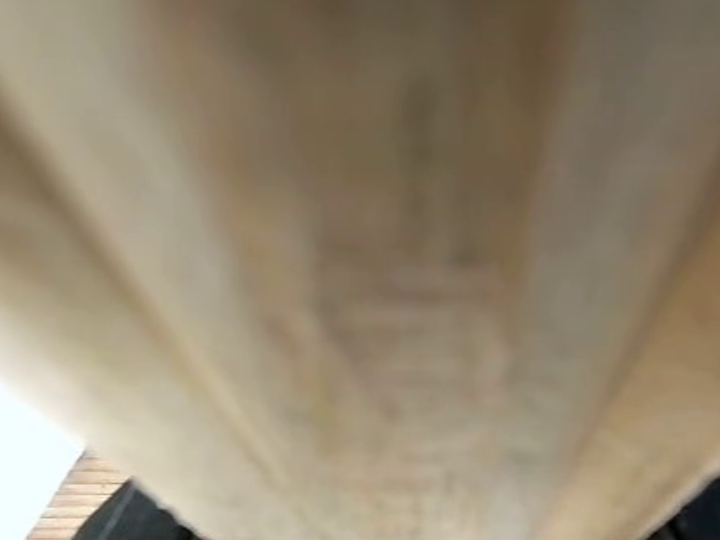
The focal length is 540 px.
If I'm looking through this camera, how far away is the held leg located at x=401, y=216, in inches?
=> 1.6in
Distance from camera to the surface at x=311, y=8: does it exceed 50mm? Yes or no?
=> no
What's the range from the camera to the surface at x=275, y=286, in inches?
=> 1.7in
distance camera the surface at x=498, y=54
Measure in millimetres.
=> 36mm
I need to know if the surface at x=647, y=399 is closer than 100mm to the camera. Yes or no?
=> yes
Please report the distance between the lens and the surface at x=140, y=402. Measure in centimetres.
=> 5.3cm
